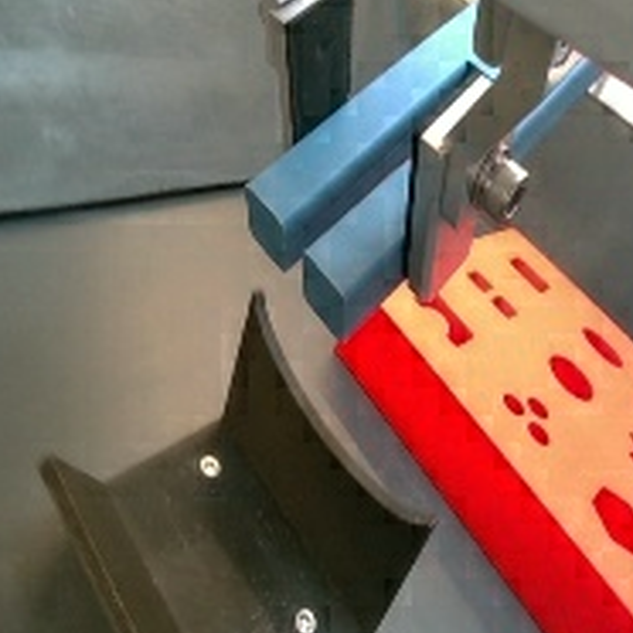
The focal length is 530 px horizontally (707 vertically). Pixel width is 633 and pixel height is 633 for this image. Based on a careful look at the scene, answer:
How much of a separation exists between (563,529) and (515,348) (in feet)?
0.38

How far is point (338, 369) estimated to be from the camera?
373 millimetres

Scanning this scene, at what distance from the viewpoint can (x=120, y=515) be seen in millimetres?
249

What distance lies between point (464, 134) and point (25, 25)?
359 millimetres

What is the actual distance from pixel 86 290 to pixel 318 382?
0.15 m

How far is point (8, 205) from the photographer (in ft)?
1.14

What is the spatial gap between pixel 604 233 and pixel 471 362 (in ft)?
0.97

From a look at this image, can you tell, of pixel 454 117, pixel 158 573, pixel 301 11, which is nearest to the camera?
pixel 454 117

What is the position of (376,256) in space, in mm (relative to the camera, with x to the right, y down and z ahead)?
(14, -11, 126)

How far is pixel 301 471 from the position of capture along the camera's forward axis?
263mm

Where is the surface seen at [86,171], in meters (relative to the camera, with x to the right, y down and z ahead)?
(-0.161, -0.076, 0.380)

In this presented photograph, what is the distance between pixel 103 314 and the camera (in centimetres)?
33.0

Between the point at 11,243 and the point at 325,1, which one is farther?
the point at 11,243

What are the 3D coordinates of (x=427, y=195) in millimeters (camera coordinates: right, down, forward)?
(24, -20, 113)

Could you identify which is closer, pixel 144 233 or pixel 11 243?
pixel 11 243

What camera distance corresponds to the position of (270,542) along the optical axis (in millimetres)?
265

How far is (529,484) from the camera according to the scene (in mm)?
288

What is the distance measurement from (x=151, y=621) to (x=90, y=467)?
0.08 metres

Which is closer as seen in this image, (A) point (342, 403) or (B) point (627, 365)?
(A) point (342, 403)

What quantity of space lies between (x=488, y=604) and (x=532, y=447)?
7.2cm

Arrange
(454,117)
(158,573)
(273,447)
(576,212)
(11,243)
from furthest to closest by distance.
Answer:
(576,212) > (11,243) > (273,447) > (158,573) > (454,117)

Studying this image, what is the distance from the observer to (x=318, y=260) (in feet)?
0.41

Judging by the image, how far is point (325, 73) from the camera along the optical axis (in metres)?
0.14
